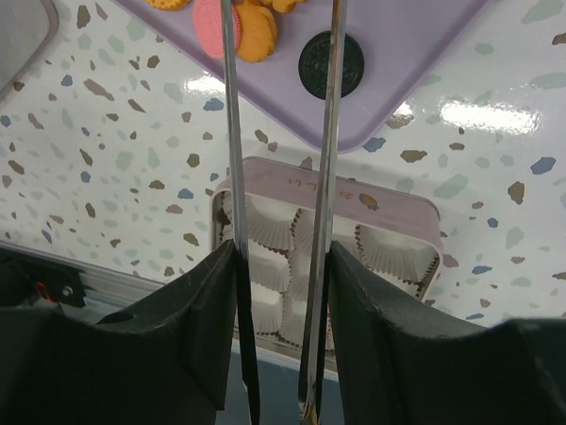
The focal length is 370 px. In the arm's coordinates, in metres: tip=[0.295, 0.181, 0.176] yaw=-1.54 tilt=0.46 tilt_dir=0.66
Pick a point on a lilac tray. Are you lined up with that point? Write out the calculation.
Lilac tray: at (407, 16)
Spot straight below the gripper: (344, 128)
Error right in the picture ≈ 0.035 m
Error up in the picture ≈ 0.078 m
Picture right, in the arm's axes = (cos(yaw), sin(yaw)) = (cos(-1.54), sin(-1.54)) = (0.031, -1.000)
Picture up, in the arm's axes = (-sin(yaw), cos(yaw)) = (1.000, 0.031)
Move = error right × picture right + error up × picture up = 0.035 × (0.031, -1.000) + 0.078 × (1.000, 0.031) = (0.079, -0.033) m
Target = tip + move = (0.295, 0.181) + (0.079, -0.033) = (0.374, 0.148) m
Length of the move = √(0.079² + (-0.033)²) = 0.086 m
Lined up (within 0.02 m)? 0.086 ≥ 0.02, so no
